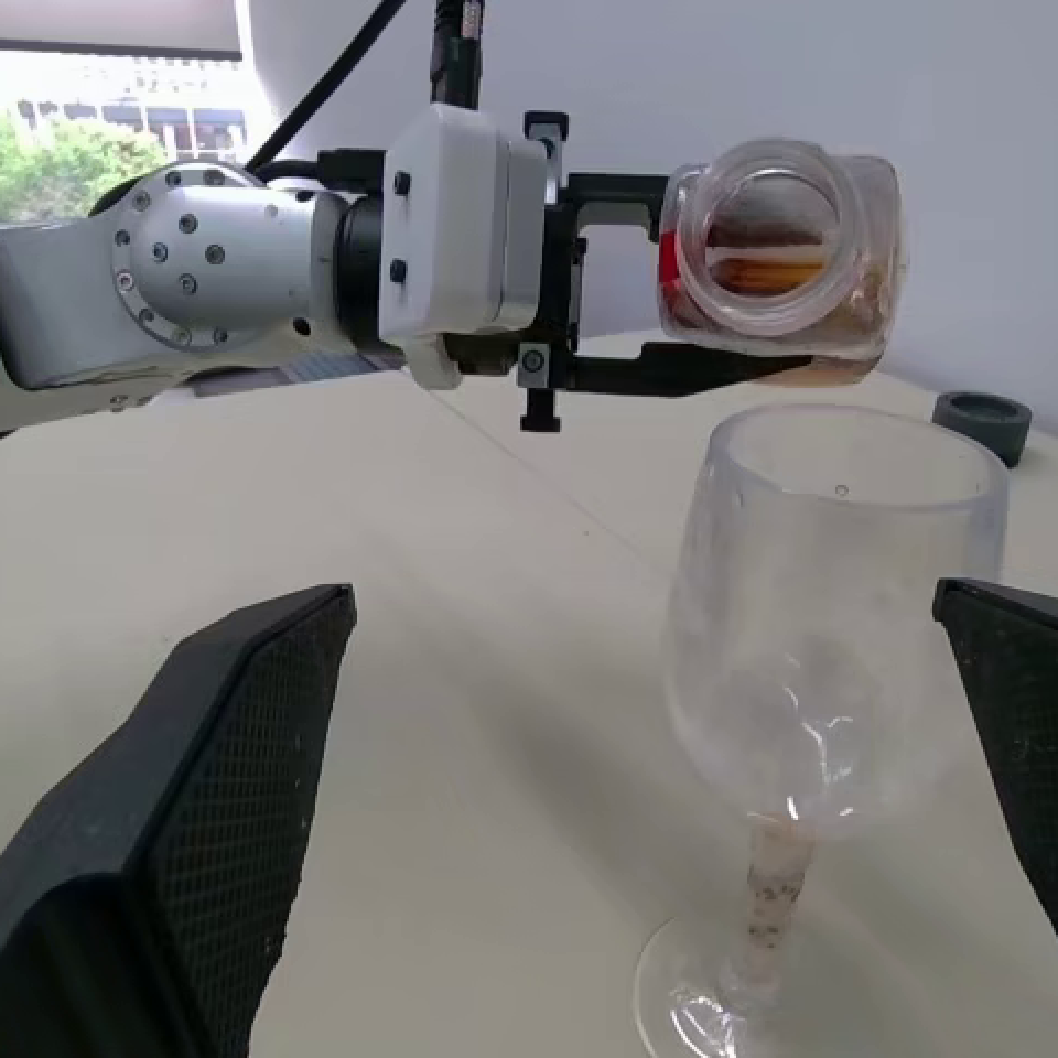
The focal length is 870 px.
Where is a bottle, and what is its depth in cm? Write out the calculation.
Position in the image: (779, 232)
Edges: (662, 235), (900, 282)
Size in pixels = sqrt((900 - 662)^2 + (282 - 235)^2) = 243 px
Real size ≈ 5.5 cm
Depth = focal length * real size / size in pixels = 870 * 5.5 / 243 = 19.7 cm
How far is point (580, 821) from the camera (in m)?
0.310
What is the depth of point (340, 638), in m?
0.098
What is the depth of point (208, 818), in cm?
6.4
